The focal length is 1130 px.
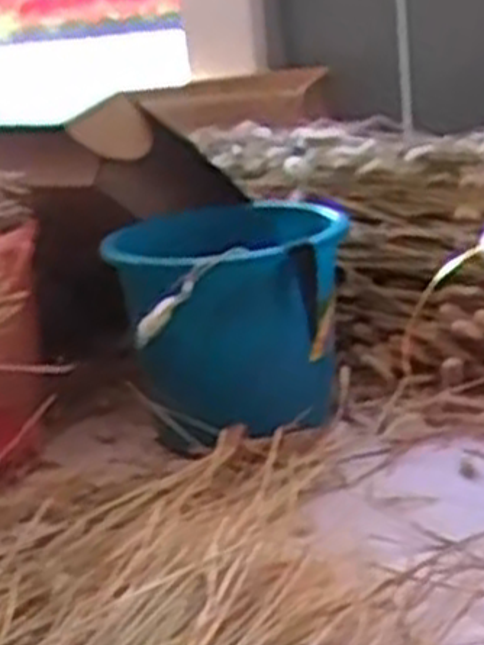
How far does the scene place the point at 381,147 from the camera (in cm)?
123.0

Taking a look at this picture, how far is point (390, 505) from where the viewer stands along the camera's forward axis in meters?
0.869

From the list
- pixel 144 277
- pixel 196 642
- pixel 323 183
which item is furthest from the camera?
pixel 323 183

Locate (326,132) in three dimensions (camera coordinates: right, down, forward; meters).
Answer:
(0.091, -0.202, 1.260)

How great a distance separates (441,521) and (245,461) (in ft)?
0.588

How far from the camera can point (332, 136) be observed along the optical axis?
125.7cm

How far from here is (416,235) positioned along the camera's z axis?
1.115 meters

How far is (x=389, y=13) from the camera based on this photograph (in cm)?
285.8

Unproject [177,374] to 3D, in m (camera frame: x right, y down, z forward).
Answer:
(-0.058, 0.047, 1.014)

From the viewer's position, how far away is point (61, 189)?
1038mm

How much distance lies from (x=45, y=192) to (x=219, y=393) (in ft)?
0.783

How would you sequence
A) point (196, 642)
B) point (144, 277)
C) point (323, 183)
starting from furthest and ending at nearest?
point (323, 183) → point (144, 277) → point (196, 642)

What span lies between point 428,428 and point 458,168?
0.283 m

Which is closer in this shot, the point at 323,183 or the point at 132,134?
the point at 132,134

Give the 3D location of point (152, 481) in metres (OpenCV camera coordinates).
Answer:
(-0.075, 0.134, 0.947)

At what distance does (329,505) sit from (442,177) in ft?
1.314

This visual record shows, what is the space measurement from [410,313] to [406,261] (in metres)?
0.051

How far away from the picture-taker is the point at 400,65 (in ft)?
9.527

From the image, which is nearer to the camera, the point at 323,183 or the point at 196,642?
the point at 196,642

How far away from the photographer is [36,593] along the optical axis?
77.5cm

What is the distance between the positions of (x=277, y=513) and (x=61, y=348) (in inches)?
14.41

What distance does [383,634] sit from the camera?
70.3cm
